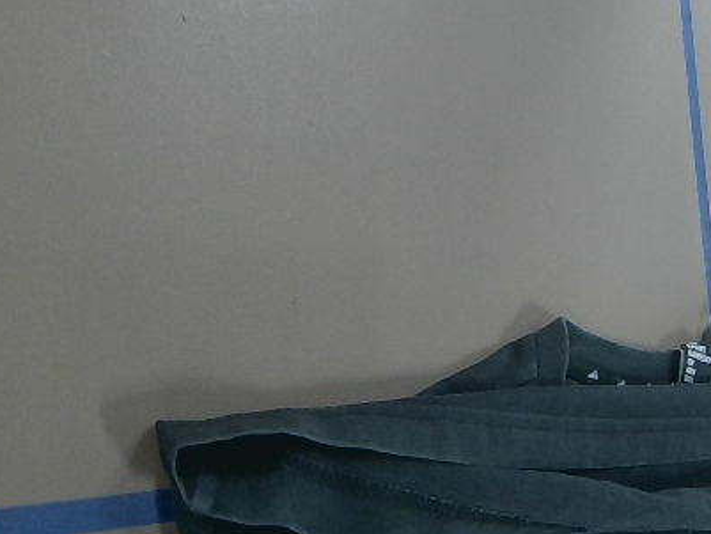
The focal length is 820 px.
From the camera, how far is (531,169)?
37.7 centimetres

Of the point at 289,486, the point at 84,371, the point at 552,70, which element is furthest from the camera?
the point at 552,70

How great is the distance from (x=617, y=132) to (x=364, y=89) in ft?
0.525

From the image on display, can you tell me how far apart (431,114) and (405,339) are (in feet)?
0.316

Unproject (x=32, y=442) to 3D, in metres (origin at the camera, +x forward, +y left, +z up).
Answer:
(0.249, 0.092, -0.050)

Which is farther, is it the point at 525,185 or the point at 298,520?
the point at 525,185

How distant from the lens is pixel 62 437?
9.99 inches

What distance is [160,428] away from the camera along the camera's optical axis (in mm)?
269

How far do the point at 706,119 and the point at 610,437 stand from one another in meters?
0.207

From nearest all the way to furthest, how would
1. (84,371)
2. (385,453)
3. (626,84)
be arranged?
(84,371) < (385,453) < (626,84)

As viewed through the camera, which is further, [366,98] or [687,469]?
[687,469]

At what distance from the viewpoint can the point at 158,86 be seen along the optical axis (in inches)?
11.05

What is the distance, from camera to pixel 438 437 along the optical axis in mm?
322

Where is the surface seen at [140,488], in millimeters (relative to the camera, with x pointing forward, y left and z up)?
(265, 65, -68)

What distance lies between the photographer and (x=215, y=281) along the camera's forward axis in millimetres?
285

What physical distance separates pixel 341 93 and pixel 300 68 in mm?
19

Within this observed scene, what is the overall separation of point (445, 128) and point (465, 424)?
12.4 centimetres

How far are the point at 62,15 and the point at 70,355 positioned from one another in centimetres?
10.7

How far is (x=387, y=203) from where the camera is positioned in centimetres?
32.9

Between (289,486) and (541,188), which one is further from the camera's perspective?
(541,188)

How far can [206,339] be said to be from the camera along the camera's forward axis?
28.2 centimetres

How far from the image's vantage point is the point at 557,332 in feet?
1.192

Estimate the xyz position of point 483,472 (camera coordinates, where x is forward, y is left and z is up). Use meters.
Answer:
(0.330, -0.051, -0.082)
